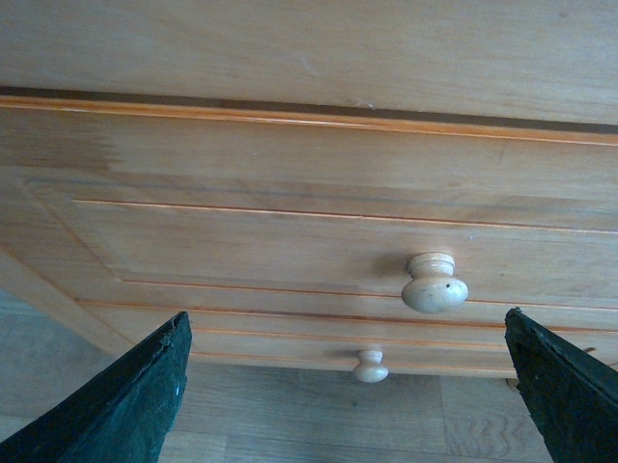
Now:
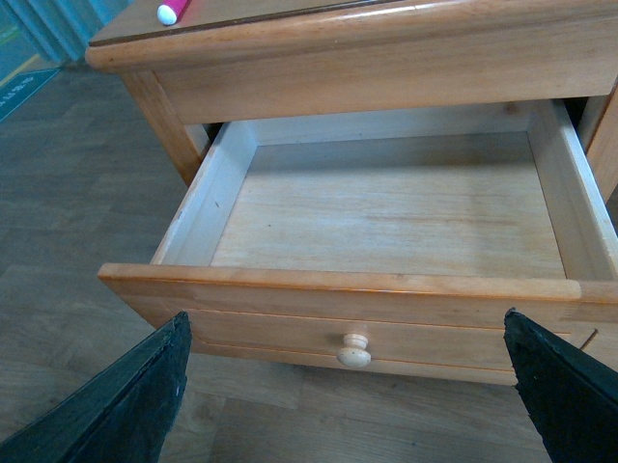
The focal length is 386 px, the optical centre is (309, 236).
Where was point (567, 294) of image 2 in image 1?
out of view
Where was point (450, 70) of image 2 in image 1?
out of view
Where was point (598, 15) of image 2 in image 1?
out of view
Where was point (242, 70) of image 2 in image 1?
out of view
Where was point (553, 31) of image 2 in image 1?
out of view
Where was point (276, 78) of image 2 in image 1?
out of view
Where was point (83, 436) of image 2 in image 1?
on the gripper
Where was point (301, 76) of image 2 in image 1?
out of view
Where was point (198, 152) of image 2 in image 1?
out of view
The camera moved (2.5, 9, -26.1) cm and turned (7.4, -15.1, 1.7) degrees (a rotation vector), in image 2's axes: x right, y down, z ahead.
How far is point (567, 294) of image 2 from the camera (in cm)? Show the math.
Match in image 1: out of view, so can't triangulate
Depth by eye: about 20.5 cm
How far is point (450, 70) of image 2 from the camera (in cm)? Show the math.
Match in image 1: out of view, so can't triangulate
Depth by eye: about 29.5 cm
